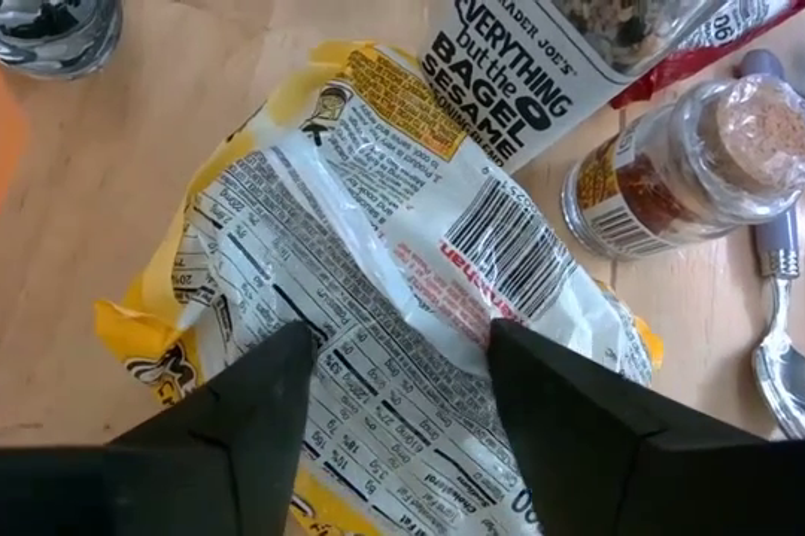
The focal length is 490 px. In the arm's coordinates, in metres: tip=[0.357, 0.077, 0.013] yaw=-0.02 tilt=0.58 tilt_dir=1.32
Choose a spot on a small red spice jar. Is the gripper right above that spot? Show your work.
Small red spice jar: at (695, 168)
Going straight down, the gripper lands at: (410, 347)
Gap right in the picture ≈ 0.067 m
Gap up in the picture ≈ 0.042 m
Picture right, in the arm's axes = (cos(yaw), sin(yaw)) = (cos(-0.02), sin(-0.02)) = (1.000, -0.020)
Picture up, in the arm's axes = (-sin(yaw), cos(yaw)) = (0.020, 1.000)
Move = gap right × picture right + gap up × picture up = 0.067 × (1.000, -0.020) + 0.042 × (0.020, 1.000) = (0.068, 0.041) m
New position = tip + move = (0.357, 0.077) + (0.068, 0.041) = (0.425, 0.118) m
Length of the move = √(0.068² + 0.041²) = 0.079 m
Lined up (within 0.02 m)? 0.079 ≥ 0.02, so no
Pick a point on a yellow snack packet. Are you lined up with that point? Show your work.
Yellow snack packet: at (380, 255)
Going straight down, the gripper lands at: (410, 347)
Gap right in the picture ≈ -0.007 m
Gap up in the picture ≈ 0.019 m
Picture right, in the arm's axes = (cos(yaw), sin(yaw)) = (cos(-0.02), sin(-0.02)) = (1.000, -0.020)
Picture up, in the arm's axes = (-sin(yaw), cos(yaw)) = (0.020, 1.000)
Move = gap right × picture right + gap up × picture up = -0.007 × (1.000, -0.020) + 0.019 × (0.020, 1.000) = (-0.007, 0.019) m
New position = tip + move = (0.357, 0.077) + (-0.007, 0.019) = (0.350, 0.096) m
Length of the move = √((-0.007)² + 0.019²) = 0.02025 m
Lined up (within 0.02 m)? 0.02025 ≥ 0.02, so no
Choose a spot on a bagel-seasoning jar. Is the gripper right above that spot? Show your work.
Bagel-seasoning jar: at (567, 42)
Going straight down, the gripper lands at: (410, 347)
Gap right in the picture ≈ 0.024 m
Gap up in the picture ≈ 0.056 m
Picture right, in the arm's axes = (cos(yaw), sin(yaw)) = (cos(-0.02), sin(-0.02)) = (1.000, -0.020)
Picture up, in the arm's axes = (-sin(yaw), cos(yaw)) = (0.020, 1.000)
Move = gap right × picture right + gap up × picture up = 0.024 × (1.000, -0.020) + 0.056 × (0.020, 1.000) = (0.025, 0.056) m
New position = tip + move = (0.357, 0.077) + (0.025, 0.056) = (0.382, 0.133) m
Length of the move = √(0.025² + 0.056²) = 0.061 m
Lined up (within 0.02 m)? 0.061 ≥ 0.02, so no
